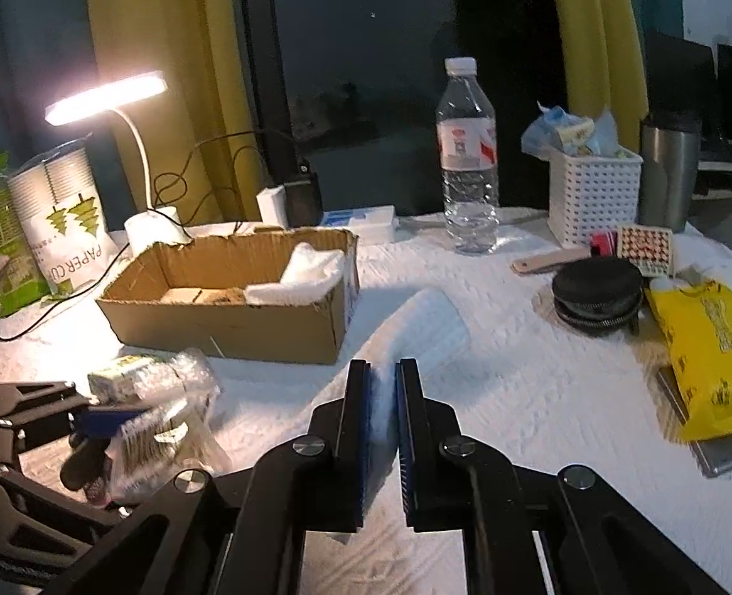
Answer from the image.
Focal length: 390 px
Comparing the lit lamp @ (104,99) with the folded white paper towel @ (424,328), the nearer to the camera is the folded white paper towel.
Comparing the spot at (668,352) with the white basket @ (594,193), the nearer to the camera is the spot at (668,352).
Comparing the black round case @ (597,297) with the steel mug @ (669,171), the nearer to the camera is the black round case.
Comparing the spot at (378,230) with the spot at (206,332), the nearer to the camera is the spot at (206,332).
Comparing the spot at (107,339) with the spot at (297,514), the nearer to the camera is the spot at (297,514).
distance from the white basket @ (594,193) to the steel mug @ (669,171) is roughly 0.118 m
